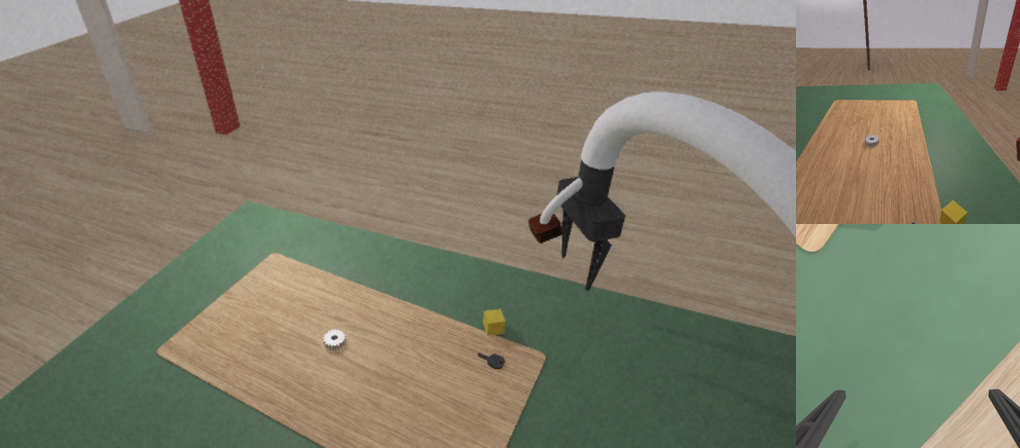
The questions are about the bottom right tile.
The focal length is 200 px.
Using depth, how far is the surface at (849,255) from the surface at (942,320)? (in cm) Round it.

10

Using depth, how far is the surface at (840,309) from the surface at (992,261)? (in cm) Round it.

14

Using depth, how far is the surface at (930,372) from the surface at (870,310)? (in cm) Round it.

8

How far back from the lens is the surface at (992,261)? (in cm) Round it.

17

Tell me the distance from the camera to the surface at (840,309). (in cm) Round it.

19

